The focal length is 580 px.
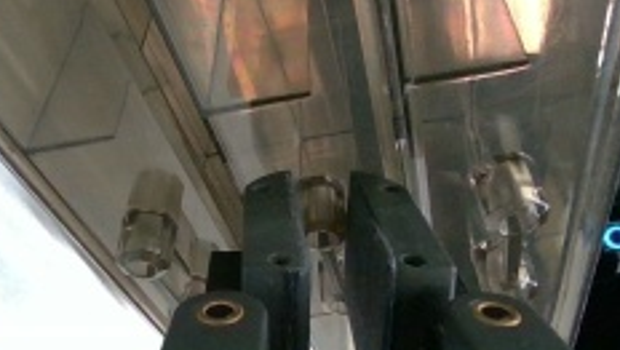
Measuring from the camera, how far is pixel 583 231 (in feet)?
0.321

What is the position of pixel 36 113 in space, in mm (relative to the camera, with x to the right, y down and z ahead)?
(-39, -9, 80)

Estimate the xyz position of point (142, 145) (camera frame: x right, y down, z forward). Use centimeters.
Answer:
(-2.4, -0.4, 8.3)

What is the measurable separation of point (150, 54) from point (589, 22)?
0.052m

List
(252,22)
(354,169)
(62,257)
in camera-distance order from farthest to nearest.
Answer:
(62,257), (354,169), (252,22)

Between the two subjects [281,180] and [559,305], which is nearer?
[281,180]

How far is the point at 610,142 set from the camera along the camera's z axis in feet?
0.271

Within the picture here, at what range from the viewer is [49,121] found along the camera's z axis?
0.081m

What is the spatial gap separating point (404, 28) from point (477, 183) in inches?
1.15

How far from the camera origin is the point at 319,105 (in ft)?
0.256

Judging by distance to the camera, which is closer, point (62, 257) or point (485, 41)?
point (485, 41)

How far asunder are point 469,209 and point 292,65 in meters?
0.038

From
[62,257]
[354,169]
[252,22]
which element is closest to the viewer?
[252,22]

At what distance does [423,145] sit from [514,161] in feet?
0.044

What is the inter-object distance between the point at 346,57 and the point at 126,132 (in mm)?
33

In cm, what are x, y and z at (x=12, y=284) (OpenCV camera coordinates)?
(-5.5, 2.0, 10.4)

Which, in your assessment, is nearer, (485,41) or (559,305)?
(485,41)

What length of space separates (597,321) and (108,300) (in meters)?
1.787

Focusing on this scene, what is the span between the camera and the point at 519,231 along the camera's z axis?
0.083 metres

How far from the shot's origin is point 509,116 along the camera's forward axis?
0.080 meters

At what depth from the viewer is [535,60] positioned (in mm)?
73

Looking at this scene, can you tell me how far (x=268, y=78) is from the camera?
74 millimetres

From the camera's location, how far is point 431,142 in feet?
0.273
